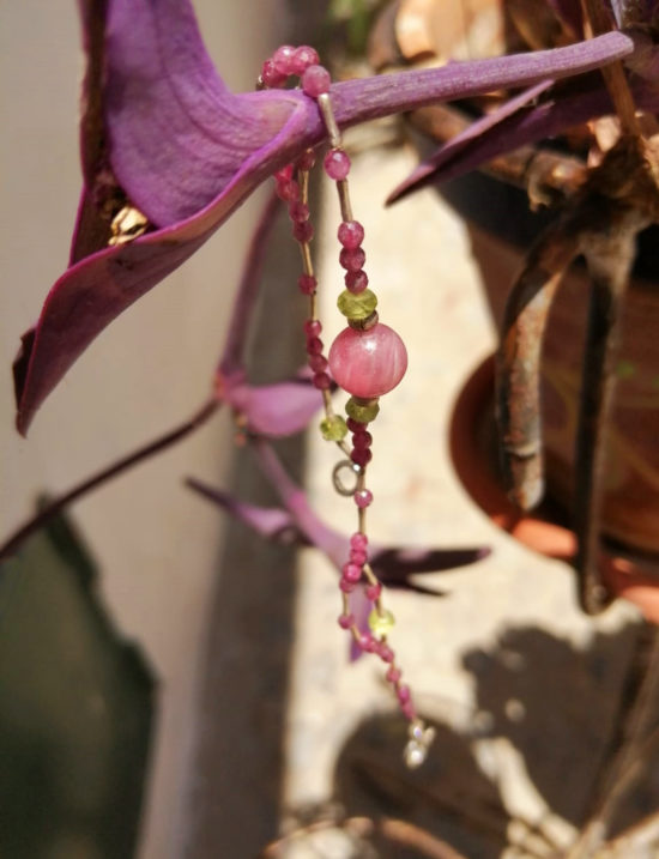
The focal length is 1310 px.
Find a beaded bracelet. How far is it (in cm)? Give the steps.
Location: (348, 363)
Edge pixels: (306, 46), (407, 764)
Span in the image = √((407 - 306)² + (764 - 46)²) = 725 px
Actual span ≈ 9.2 cm
Depth = focal length · actual span / span in the image = 1310 · 9.2 / 725 = 16.6 cm
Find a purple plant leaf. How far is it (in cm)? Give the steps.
Location: (274, 405)
Edge pixels: (224, 399), (321, 406)
Span in the image = √((321 - 224)² + (406 - 399)²) = 97 px
Actual span ≈ 1.7 cm
Depth = focal length · actual span / span in the image = 1310 · 1.7 / 97 = 23.0 cm
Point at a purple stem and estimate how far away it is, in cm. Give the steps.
Location: (247, 290)
Edge pixels: (228, 374), (273, 192)
Span in the image = √((273 - 228)² + (374 - 192)²) = 187 px
Actual span ≈ 3.3 cm
Depth = focal length · actual span / span in the image = 1310 · 3.3 / 187 = 23.1 cm
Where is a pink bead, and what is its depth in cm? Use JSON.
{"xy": [368, 361], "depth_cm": 16.5}
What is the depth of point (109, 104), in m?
0.14
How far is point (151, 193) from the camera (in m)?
0.15
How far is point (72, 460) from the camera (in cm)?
25.5
